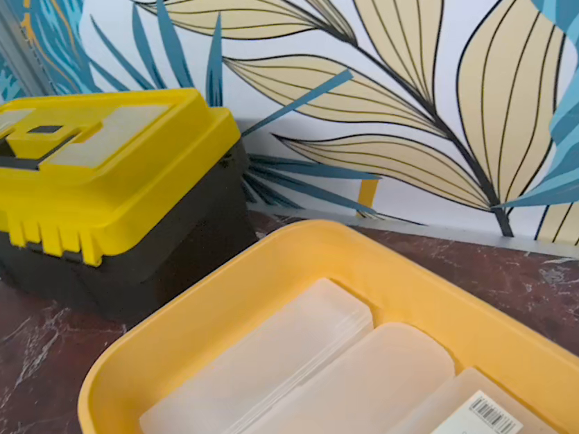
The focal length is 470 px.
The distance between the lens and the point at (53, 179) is 36.8 centimeters.
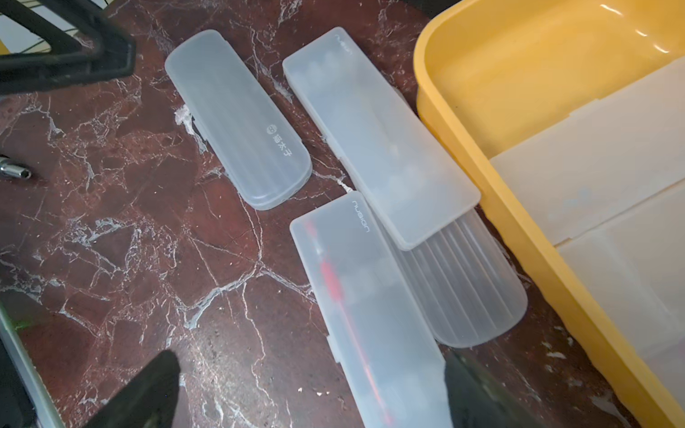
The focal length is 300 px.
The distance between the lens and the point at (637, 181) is 25.2 centimeters.
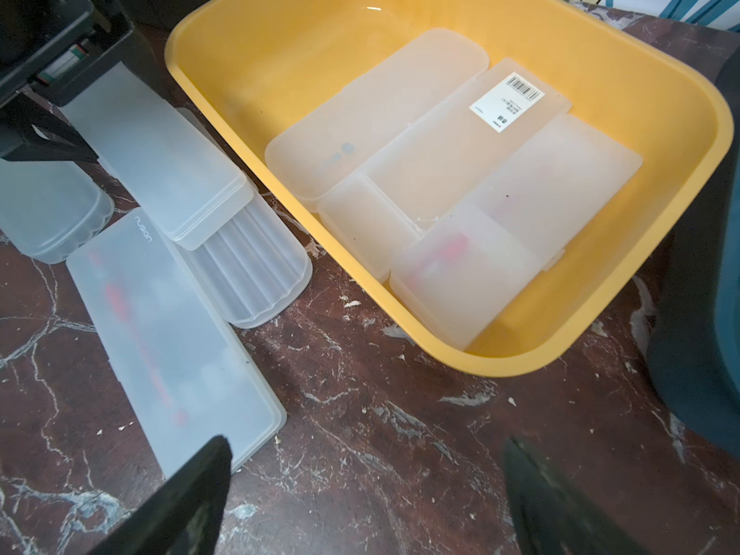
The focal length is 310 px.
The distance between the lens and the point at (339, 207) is 23.1 centimeters.
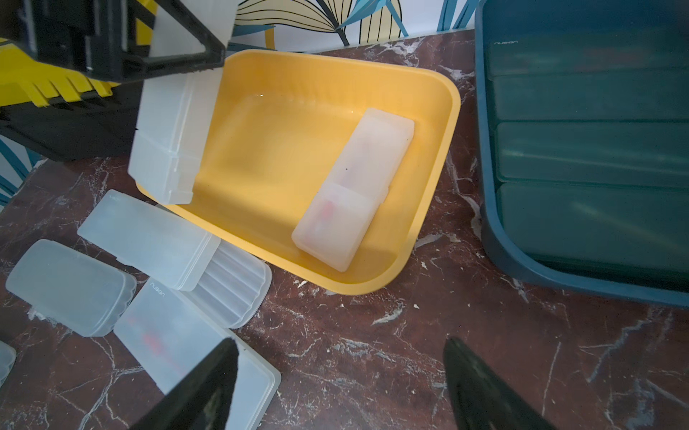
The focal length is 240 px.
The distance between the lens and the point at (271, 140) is 37.1 centimeters.
